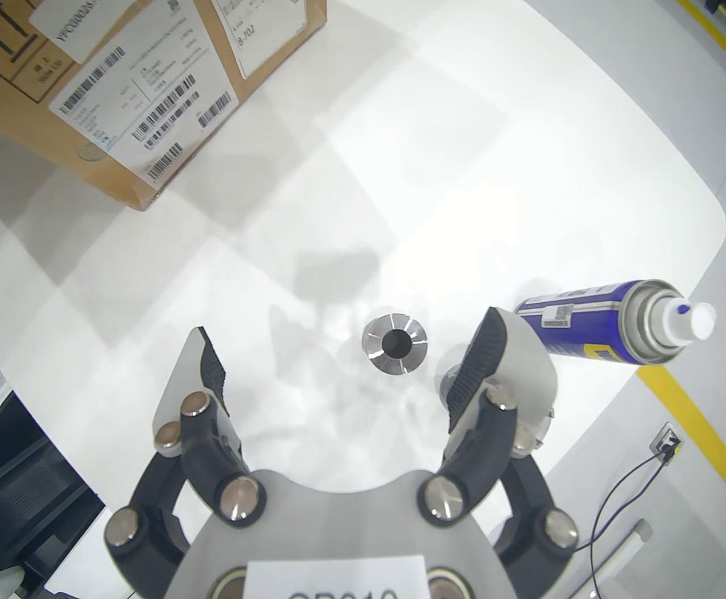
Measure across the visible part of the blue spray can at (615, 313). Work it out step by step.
Actual size ≈ 4.2 cm
Opposite edges: (615, 283), (615, 362)
Size in pixels = 362 - 283 = 79 px
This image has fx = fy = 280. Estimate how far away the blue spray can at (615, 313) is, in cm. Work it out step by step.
Distance from the camera = focal length * actual size / size in pixels = 280 * 4.2 / 79 = 14.9 cm
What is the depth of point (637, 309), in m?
0.126
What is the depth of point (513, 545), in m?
0.062
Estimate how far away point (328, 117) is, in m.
0.234
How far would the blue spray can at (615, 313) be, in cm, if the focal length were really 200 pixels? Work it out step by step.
Distance from the camera = focal length * actual size / size in pixels = 200 * 4.2 / 79 = 10.6 cm
